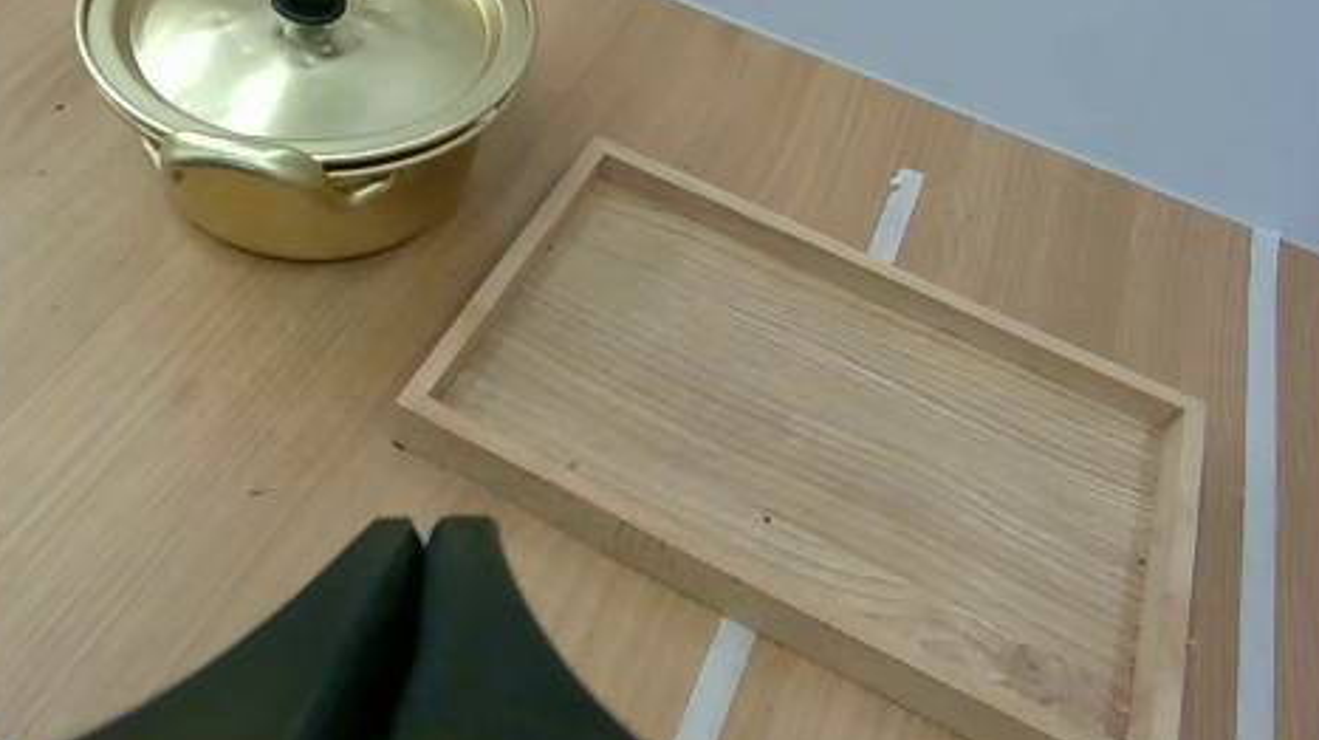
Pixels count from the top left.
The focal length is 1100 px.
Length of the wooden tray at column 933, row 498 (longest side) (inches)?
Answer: It's about 10.2 in long.
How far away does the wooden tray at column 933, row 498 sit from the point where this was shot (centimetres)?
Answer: Its depth is about 38.7 cm.
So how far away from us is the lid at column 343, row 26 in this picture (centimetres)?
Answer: Estimated at 40.8 cm.
